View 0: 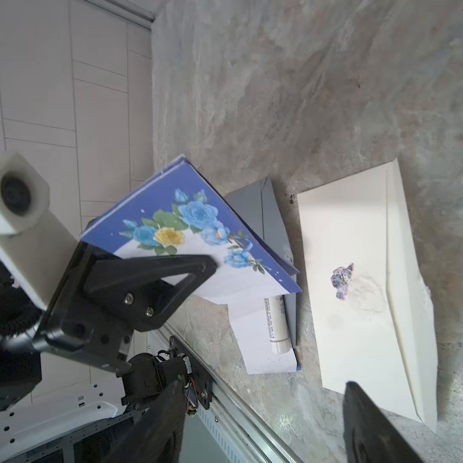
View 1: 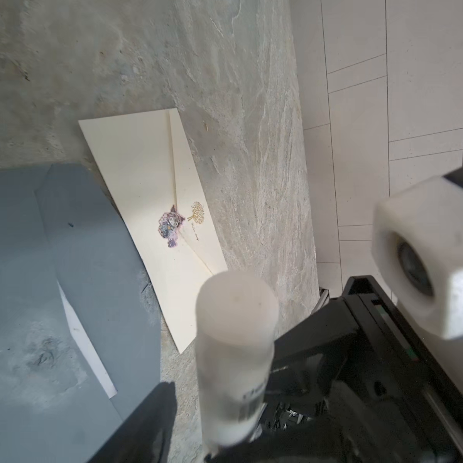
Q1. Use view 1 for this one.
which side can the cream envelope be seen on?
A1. left

